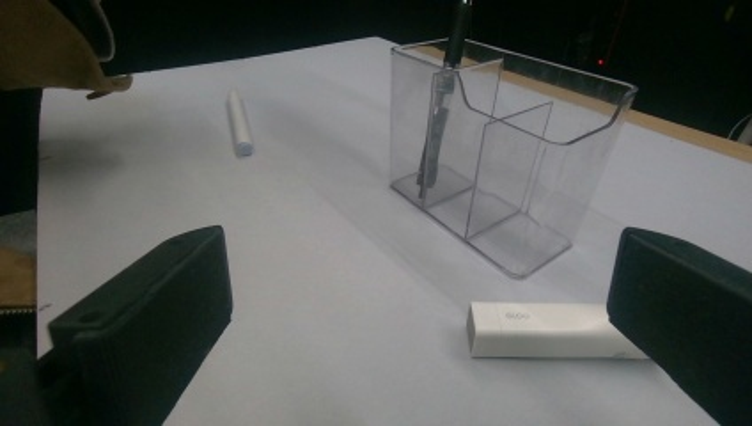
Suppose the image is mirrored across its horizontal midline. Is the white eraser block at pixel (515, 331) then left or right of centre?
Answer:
Right
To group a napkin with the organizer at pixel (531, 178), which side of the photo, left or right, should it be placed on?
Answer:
Right
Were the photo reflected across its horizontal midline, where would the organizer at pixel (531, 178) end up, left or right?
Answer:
Right
